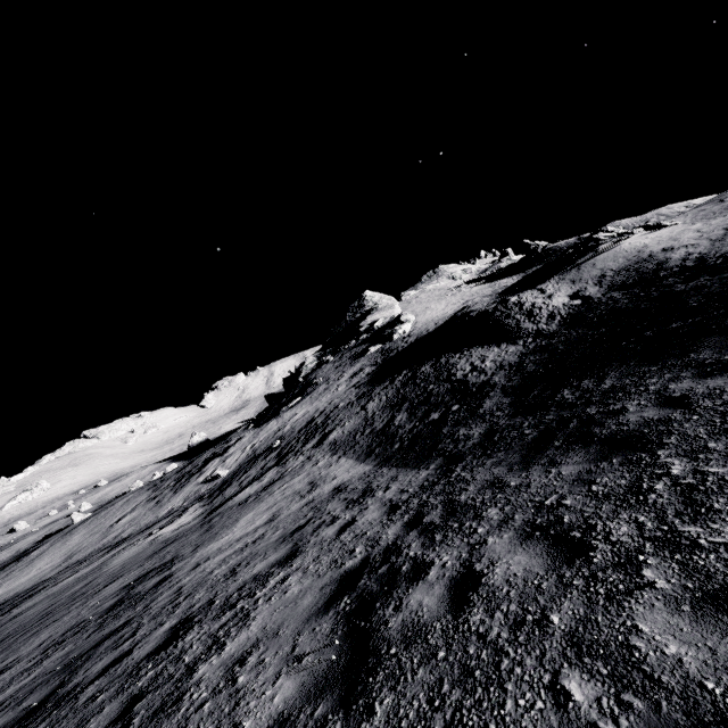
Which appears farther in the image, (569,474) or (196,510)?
(196,510)

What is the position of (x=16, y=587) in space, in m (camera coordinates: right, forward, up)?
(-21.50, 22.52, -13.83)

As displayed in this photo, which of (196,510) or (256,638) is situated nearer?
(256,638)

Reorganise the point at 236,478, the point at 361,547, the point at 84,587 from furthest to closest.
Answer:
the point at 236,478 > the point at 84,587 > the point at 361,547

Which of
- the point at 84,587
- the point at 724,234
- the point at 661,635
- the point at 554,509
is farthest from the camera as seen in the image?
the point at 724,234

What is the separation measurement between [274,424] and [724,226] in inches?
1226

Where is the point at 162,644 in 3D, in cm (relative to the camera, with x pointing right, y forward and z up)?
(-305, 550, -423)

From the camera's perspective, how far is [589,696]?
1.97 meters

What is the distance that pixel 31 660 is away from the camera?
25.4 feet

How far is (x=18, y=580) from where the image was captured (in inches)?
951

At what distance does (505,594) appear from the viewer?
10.2ft

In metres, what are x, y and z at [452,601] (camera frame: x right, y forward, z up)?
(0.82, 3.38, -2.20)

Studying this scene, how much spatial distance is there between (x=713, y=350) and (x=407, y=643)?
702cm

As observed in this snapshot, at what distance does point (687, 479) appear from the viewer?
11.1 ft

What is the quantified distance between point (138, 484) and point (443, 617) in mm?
55878

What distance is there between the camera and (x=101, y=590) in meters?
11.1

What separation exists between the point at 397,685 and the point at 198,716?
2.21m

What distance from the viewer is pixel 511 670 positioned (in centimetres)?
236

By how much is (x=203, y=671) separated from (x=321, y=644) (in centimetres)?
165

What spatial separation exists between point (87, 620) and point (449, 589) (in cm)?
1002

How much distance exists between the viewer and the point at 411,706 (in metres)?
2.47

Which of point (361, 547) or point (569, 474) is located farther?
point (361, 547)

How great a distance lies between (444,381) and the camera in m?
17.4
